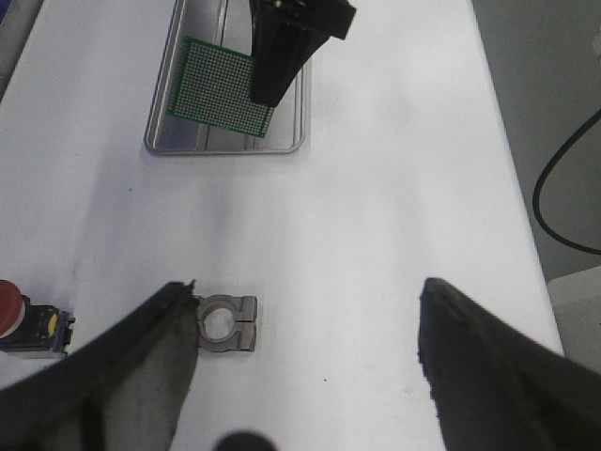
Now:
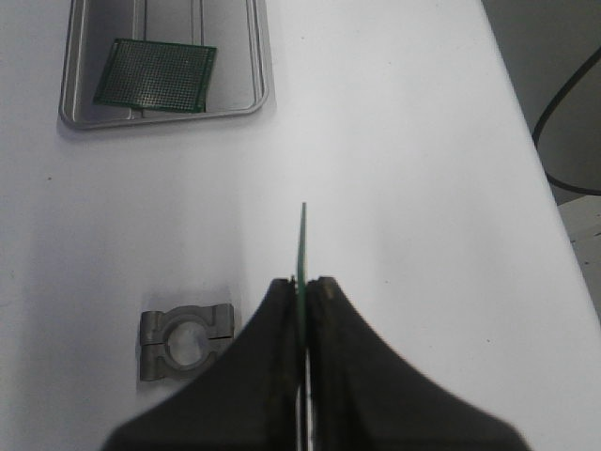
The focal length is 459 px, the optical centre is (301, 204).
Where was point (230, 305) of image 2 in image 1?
[255, 298]
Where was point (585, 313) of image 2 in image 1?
[550, 338]
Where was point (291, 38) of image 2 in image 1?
[328, 98]
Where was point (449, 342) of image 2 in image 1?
hidden
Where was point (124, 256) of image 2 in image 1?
[179, 253]
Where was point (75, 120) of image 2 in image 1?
[155, 147]
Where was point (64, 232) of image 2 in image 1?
[136, 230]
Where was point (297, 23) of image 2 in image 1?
[334, 87]
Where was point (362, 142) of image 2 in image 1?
[376, 183]
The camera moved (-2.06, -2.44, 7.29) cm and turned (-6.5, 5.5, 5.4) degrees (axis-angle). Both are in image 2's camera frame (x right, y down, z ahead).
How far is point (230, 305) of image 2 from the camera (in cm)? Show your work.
Same point in image 1: (255, 298)
Lens distortion: small
Without the rotation = (255, 298) rotated by (6.5, -5.5, -5.4) degrees = (218, 252)
Disparity in y = 252 - 305 = -53 px
Pixels from centre = 252 - 204 = 48 px
Depth = (focal length * move down - pixels from centre * move ahead) / disparity = (459 * (-2.44) - 48 * 7.29) / (-53) = (-1119.96 - 349.92) / (-53) = -1469.88 / (-53) = 27.7 cm
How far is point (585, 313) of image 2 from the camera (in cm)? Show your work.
Same point in image 1: (550, 338)
Lens distortion: small
Without the rotation = (550, 338) rotated by (6.5, -5.5, -5.4) degrees = (499, 258)
Disparity in x = 499 - 585 = -86 px
Pixels from centre = 499 - 301 = 198 px
Depth = (focal length * move right - pixels from centre * move ahead) / disparity = (459 * (-2.06) - 198 * 7.29) / (-86) = (-945.54 - 1443.42) / (-86) = -2388.96 / (-86) = 27.8 cm
